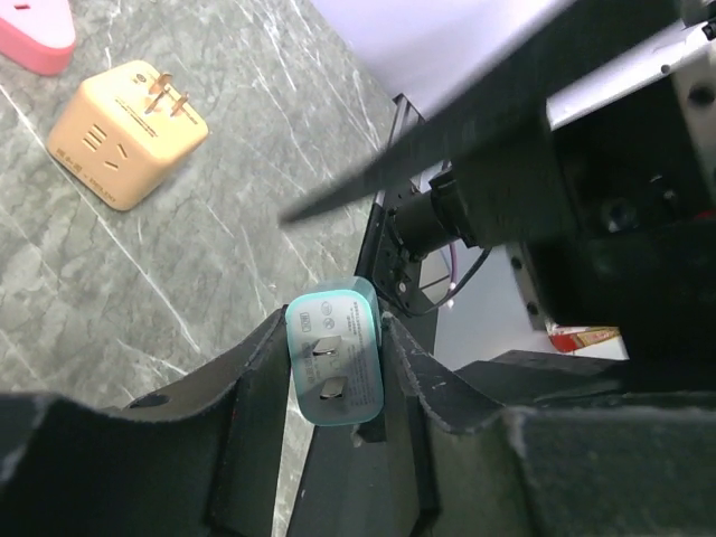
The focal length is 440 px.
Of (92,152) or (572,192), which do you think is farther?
(92,152)

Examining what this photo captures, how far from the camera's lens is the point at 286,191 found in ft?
1.299

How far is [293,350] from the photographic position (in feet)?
0.439

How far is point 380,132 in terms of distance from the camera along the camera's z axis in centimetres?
58.3

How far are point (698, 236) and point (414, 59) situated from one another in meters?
0.606

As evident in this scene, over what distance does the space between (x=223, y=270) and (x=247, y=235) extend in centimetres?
4.1

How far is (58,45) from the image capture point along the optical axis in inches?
9.77

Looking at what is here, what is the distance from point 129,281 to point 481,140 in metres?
0.222

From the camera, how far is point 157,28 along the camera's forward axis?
352 millimetres

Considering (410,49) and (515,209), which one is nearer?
(515,209)

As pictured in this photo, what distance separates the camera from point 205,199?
1.063 ft

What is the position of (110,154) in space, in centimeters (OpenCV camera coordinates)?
(-13.4, -6.3, 23.6)

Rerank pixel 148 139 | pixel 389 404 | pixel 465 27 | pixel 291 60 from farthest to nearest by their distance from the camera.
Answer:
pixel 465 27
pixel 291 60
pixel 148 139
pixel 389 404

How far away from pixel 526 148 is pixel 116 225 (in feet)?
0.779

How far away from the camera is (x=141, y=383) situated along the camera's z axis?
0.243 m

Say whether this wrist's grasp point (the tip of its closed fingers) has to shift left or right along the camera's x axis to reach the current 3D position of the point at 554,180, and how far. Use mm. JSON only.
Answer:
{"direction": "right", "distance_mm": 69}

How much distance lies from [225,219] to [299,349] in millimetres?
222

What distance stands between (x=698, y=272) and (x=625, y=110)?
0.163 ft

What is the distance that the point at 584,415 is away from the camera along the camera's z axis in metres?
0.034

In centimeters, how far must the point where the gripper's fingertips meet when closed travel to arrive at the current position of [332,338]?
1.7

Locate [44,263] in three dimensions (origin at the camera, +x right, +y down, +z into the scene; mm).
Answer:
(-165, -4, 229)

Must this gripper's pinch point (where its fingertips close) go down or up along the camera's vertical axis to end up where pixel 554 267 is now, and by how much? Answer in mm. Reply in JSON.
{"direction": "up", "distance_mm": 19}

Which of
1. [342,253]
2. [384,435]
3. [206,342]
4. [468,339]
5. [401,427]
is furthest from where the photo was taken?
[468,339]

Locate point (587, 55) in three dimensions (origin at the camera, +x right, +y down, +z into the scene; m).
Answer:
(0.054, -0.051, 0.101)

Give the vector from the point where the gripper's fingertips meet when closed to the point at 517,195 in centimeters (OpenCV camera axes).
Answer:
(6.1, -4.4, 0.1)

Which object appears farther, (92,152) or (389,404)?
(92,152)

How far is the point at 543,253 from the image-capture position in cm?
16.7
